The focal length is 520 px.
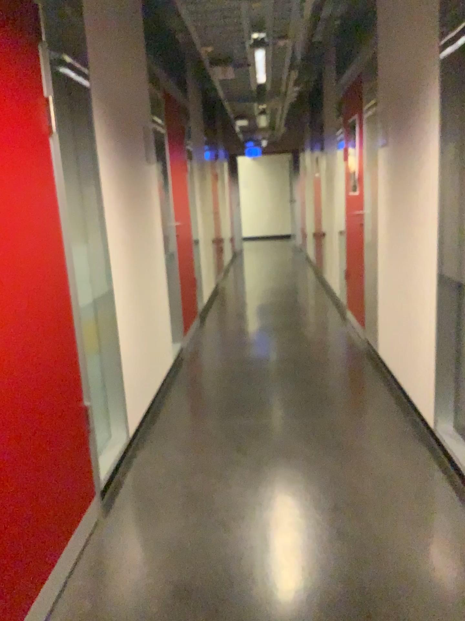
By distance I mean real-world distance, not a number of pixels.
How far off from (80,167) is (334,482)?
1.75 metres

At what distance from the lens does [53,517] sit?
5.64ft

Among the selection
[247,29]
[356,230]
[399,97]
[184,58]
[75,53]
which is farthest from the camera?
[356,230]

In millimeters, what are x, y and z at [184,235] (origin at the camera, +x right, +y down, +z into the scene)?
(-409, -589, 4512)

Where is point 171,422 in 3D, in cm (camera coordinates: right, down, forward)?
(-34, 67, 298)

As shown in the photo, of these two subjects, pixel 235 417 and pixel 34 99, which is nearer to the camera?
pixel 34 99

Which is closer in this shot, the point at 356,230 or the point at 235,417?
the point at 235,417

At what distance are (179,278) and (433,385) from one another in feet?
7.92

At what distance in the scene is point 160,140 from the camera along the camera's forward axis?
390cm

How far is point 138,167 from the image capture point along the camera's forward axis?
9.97ft

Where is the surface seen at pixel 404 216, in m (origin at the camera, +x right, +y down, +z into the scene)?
(0.93, -0.47, 2.80)

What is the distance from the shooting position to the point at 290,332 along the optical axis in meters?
4.64

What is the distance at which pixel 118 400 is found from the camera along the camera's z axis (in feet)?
8.52

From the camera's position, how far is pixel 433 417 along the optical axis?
2.50 m

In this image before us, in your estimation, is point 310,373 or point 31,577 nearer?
point 31,577

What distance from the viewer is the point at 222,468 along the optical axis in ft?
8.01

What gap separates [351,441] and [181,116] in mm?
3070

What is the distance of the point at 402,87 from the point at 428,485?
6.44 ft

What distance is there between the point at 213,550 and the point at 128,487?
0.59 meters

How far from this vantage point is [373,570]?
5.70 feet

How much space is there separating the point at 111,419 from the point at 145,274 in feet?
3.21

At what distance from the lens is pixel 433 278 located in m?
2.31

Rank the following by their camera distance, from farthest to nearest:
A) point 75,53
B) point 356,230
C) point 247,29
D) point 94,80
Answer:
point 356,230
point 247,29
point 94,80
point 75,53
